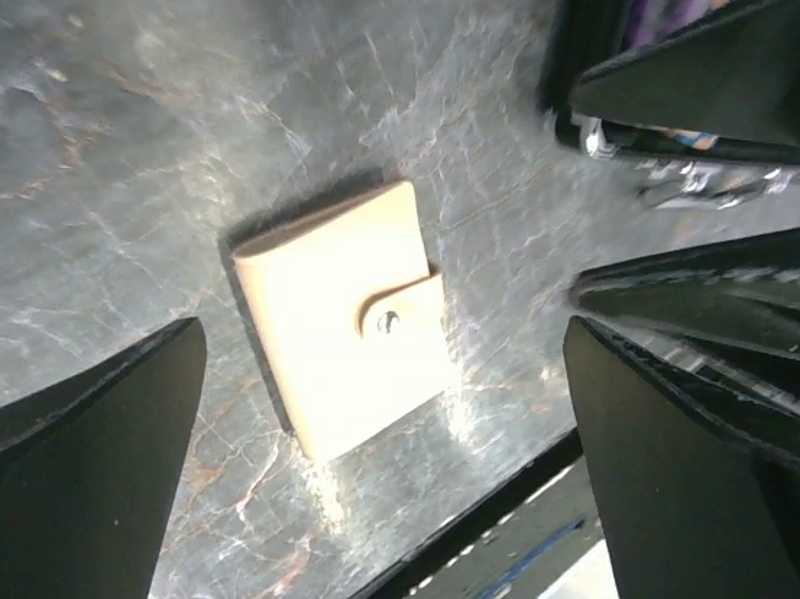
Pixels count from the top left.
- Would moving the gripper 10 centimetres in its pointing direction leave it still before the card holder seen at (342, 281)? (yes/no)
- no
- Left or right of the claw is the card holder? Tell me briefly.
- The card holder is positioned to the gripper's left.
